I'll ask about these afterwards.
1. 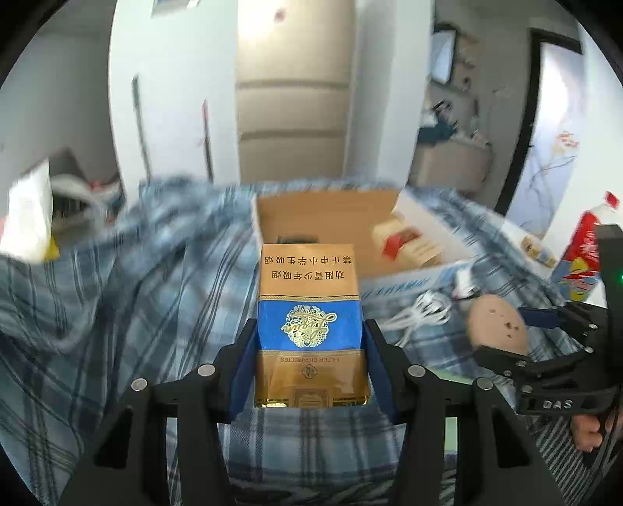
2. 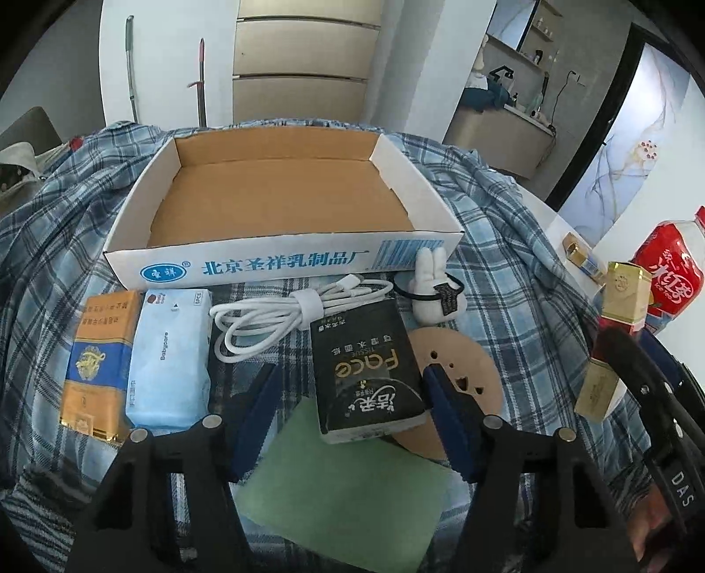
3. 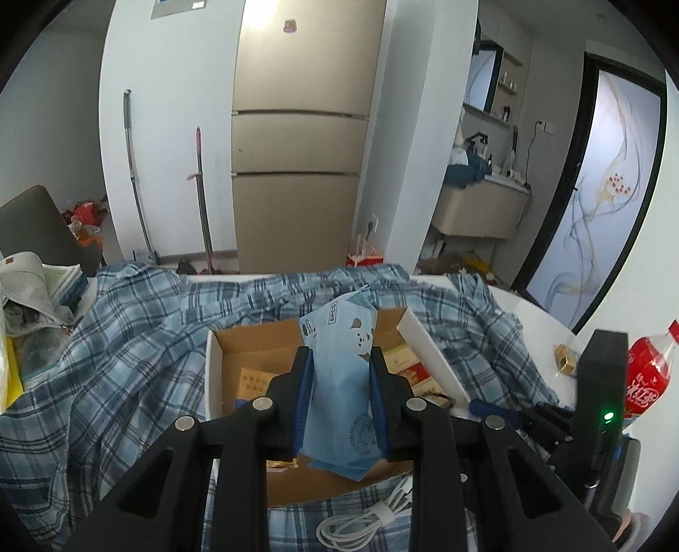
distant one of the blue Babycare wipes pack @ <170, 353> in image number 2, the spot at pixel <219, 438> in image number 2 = the blue Babycare wipes pack @ <170, 353> in image number 2
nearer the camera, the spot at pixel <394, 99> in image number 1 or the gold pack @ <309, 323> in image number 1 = the gold pack @ <309, 323> in image number 1
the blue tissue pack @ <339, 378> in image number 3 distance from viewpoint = 3.9 inches
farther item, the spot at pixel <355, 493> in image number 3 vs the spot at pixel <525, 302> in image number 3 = the spot at pixel <525, 302> in image number 3
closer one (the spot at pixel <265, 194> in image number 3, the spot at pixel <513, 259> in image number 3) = the spot at pixel <265, 194> in image number 3
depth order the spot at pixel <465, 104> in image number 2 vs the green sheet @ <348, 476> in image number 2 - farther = the spot at pixel <465, 104> in image number 2
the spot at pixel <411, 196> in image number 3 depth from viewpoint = 49.7 inches
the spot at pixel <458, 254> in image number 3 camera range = 85.6 inches
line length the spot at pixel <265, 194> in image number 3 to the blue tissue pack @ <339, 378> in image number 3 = 39.6 inches
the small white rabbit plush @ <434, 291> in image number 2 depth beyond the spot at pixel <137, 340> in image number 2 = 2.5 inches
